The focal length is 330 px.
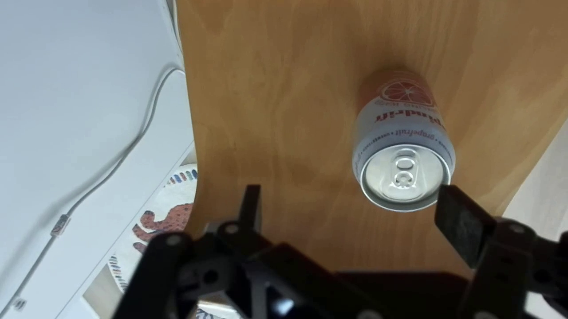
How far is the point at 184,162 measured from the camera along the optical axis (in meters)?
1.08

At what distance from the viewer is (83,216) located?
0.58 metres

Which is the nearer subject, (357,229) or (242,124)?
(242,124)

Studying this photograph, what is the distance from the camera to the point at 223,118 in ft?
1.11

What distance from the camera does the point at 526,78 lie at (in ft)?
0.90

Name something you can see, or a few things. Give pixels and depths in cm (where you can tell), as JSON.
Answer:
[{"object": "can", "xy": [400, 119], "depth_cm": 21.8}, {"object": "white cable", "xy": [141, 134]}]

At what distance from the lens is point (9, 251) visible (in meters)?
0.46

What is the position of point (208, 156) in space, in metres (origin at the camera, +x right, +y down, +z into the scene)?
(-0.088, -0.004, 0.367)

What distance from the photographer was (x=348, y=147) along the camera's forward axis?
0.35 m

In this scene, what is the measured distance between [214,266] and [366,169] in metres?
0.14

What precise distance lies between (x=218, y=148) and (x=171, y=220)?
1003mm

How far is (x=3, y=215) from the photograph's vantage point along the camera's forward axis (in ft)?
1.47

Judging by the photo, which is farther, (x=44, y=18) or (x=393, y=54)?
(x=44, y=18)

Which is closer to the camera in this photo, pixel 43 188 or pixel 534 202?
pixel 43 188

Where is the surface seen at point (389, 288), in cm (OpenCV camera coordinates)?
(2.8, 3.5, 8.9)

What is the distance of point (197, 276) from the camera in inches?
4.39

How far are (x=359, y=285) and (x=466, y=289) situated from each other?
2.6cm

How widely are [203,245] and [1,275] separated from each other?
510 mm
